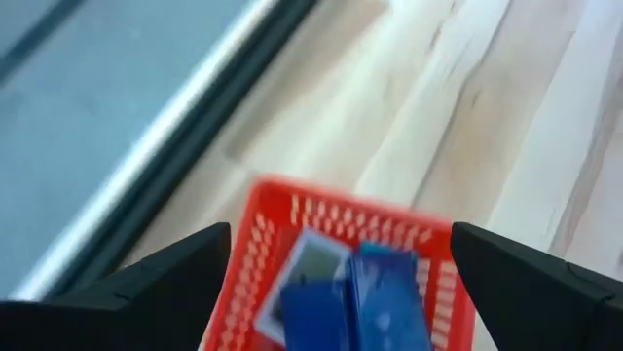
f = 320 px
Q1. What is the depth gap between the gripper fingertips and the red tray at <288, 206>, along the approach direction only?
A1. about 55 millimeters

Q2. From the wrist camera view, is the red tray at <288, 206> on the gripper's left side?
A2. yep

